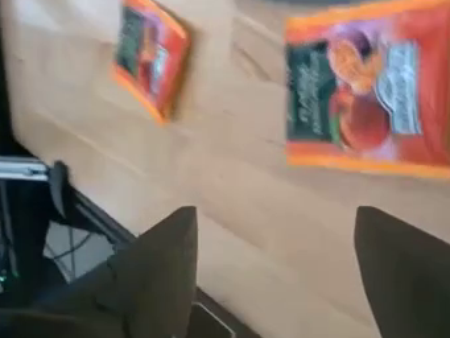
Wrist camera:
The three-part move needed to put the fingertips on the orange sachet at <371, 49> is 0.038 m to the right, 0.036 m up and 0.066 m forward.
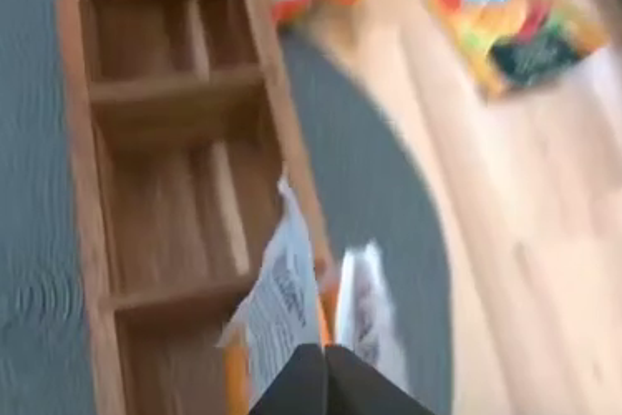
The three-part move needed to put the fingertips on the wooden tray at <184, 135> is 0.045 m to the left, 0.033 m up and 0.125 m forward.
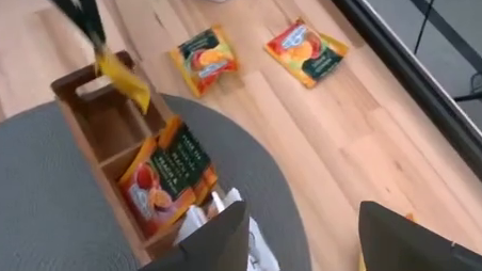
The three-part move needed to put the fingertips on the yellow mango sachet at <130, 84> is 0.117 m to the left, 0.016 m up and 0.158 m forward.
